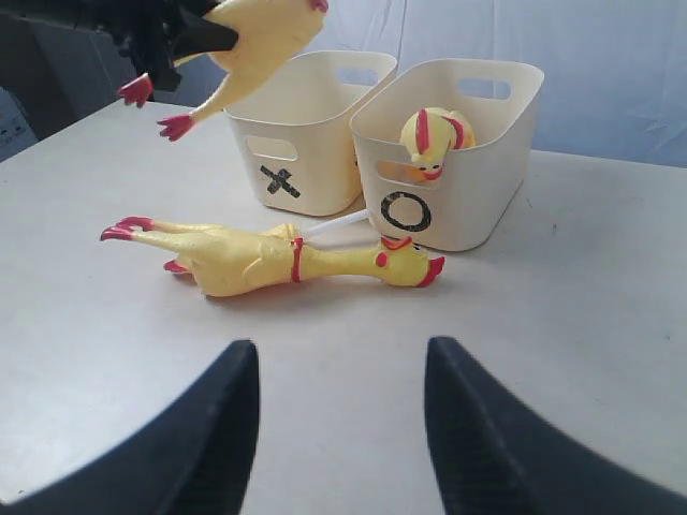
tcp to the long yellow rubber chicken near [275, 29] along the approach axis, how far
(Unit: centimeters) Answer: 37 cm
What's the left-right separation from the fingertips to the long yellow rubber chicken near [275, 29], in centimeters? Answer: 5 cm to the left
